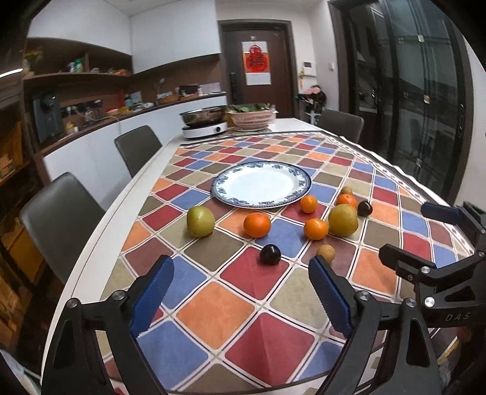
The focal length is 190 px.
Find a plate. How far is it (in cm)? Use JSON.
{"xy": [260, 184], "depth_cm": 40.8}
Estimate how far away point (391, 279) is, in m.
0.173
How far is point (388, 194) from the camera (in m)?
0.332
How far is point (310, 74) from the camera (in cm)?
189.5
